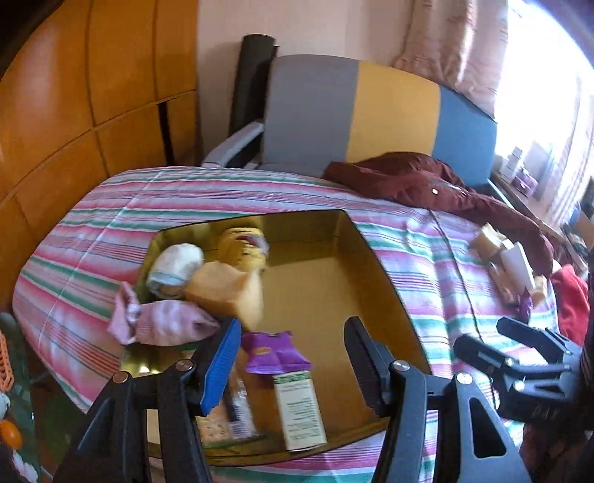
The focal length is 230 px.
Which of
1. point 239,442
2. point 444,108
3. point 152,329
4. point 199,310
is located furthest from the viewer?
point 444,108

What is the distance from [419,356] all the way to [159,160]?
121.6 centimetres

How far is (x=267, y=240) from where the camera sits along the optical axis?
33.8 cm

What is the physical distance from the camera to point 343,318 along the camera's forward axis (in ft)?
0.855

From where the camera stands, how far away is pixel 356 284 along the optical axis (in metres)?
0.294

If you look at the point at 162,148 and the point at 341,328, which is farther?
the point at 162,148

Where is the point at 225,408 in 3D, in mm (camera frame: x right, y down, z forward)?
(-58, 130, 163)

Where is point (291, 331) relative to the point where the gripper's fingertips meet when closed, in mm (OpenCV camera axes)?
(0, 46, 117)

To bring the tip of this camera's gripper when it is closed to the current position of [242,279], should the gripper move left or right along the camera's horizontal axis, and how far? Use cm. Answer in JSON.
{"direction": "left", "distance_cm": 4.9}

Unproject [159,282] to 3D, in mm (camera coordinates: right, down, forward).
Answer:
(-154, 27, 234)

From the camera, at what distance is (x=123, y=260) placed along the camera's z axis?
301mm

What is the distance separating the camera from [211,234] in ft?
1.006

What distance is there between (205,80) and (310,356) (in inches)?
57.92

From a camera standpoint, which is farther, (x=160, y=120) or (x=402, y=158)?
(x=160, y=120)

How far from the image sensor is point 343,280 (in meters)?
0.299

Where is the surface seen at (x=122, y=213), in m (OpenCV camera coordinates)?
(-0.368, -0.101, 0.389)

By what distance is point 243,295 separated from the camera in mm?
212

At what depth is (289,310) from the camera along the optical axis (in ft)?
0.872

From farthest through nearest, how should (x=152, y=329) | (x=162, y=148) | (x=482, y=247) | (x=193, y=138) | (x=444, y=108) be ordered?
(x=193, y=138)
(x=162, y=148)
(x=444, y=108)
(x=482, y=247)
(x=152, y=329)

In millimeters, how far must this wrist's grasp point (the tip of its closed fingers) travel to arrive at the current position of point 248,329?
112

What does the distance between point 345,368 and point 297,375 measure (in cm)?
6.5

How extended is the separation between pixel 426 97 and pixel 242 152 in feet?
2.955

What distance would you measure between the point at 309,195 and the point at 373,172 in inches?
5.51

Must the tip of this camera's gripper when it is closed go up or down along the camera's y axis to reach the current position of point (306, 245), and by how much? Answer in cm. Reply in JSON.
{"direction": "up", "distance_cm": 5.7}

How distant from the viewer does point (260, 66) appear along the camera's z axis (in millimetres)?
769

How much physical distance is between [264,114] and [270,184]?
63.4 centimetres

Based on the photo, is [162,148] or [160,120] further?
[162,148]
